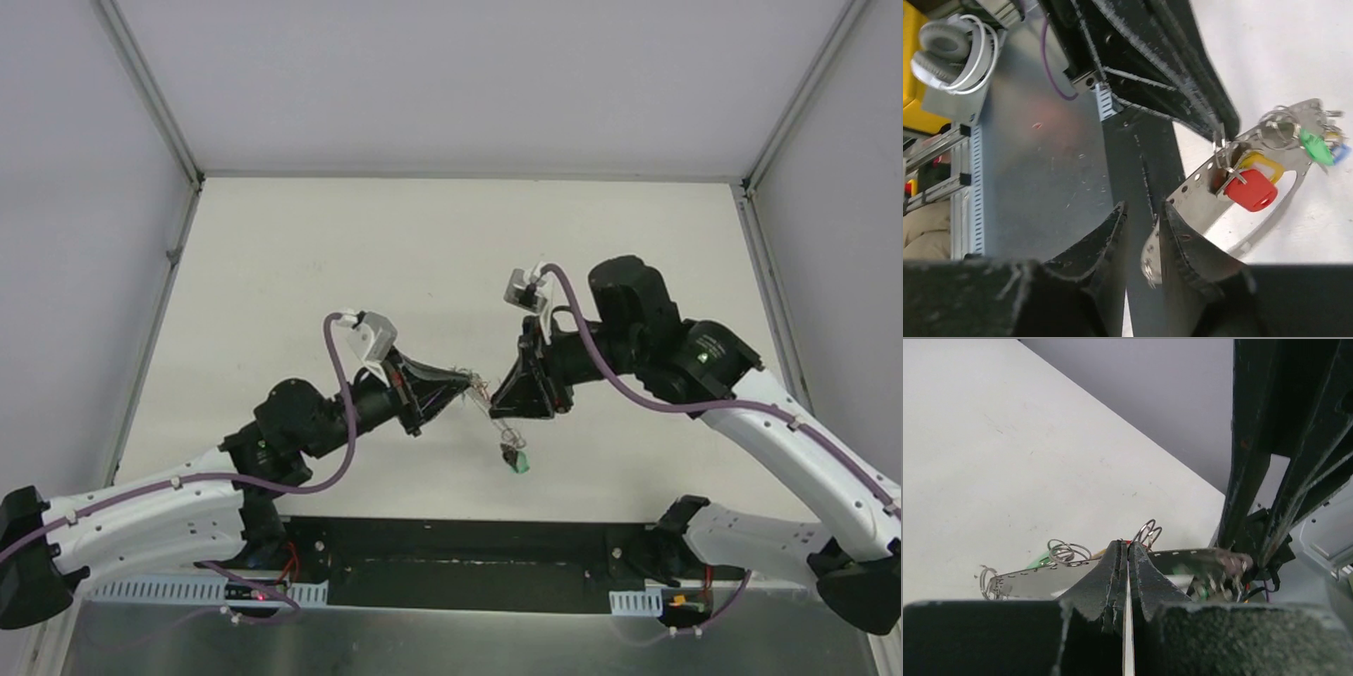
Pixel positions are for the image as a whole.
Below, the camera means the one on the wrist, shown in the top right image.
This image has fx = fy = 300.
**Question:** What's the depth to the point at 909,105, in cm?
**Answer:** About 204.6 centimetres

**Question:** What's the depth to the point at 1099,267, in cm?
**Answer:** About 7.2 centimetres

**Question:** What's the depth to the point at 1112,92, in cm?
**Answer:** About 18.7 centimetres

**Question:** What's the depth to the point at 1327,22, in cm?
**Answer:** About 36.4 centimetres

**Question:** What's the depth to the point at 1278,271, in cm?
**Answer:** About 3.2 centimetres

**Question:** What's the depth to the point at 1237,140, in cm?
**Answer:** About 15.4 centimetres

